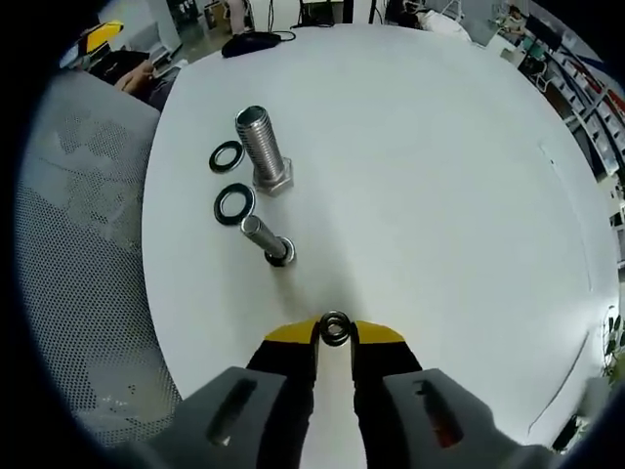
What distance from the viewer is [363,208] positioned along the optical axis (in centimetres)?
15.1

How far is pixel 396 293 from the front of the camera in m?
0.133

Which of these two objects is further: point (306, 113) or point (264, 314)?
point (306, 113)

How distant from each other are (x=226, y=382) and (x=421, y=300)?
131 mm

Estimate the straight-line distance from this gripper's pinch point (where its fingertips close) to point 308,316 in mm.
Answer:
23

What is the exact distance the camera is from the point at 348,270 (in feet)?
0.453

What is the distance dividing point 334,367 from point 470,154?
0.237 metres

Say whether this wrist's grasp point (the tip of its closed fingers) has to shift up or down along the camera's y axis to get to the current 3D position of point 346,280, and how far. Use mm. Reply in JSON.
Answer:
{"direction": "up", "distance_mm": 23}

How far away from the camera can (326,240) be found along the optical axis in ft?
0.472

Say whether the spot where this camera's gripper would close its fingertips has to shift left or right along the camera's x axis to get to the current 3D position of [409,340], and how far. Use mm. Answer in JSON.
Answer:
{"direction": "right", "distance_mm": 48}

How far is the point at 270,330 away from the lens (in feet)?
0.412

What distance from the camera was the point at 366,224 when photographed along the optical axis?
14.7 centimetres

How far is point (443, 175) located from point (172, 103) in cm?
39.0

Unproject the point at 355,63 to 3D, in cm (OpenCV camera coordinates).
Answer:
(4.3, -24.3, 21.8)

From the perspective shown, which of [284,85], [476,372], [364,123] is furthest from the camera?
[284,85]

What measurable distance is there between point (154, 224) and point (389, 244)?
0.212 metres

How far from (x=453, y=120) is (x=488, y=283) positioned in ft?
0.615

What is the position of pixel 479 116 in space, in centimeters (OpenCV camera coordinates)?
(21.8, -16.5, 19.5)

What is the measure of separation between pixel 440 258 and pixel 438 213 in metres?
0.037

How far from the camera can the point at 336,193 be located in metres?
0.154

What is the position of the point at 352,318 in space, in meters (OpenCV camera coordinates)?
(0.017, 0.057, 0.128)

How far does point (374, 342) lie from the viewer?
81 millimetres

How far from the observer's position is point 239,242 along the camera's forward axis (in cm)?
14.3

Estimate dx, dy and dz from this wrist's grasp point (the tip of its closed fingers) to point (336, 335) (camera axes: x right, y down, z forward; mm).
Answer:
(-5, 12, -5)

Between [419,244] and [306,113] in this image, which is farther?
[306,113]

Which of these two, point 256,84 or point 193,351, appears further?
point 256,84

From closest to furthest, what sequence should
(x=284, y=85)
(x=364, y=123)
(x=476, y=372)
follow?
(x=476, y=372), (x=364, y=123), (x=284, y=85)
